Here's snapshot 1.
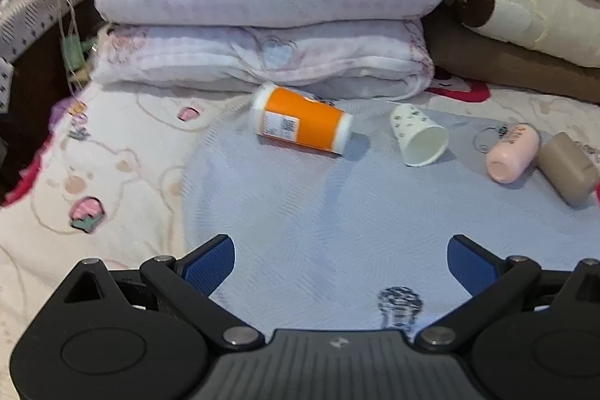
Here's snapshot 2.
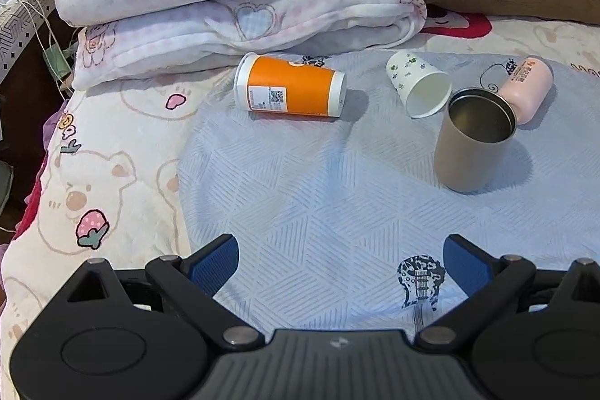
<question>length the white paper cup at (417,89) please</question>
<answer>Approx. 95 mm</answer>
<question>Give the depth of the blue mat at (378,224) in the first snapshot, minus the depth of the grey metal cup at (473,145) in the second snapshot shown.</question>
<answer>111 mm</answer>
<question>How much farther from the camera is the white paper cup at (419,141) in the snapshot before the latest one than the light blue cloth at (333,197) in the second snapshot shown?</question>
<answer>79 mm</answer>
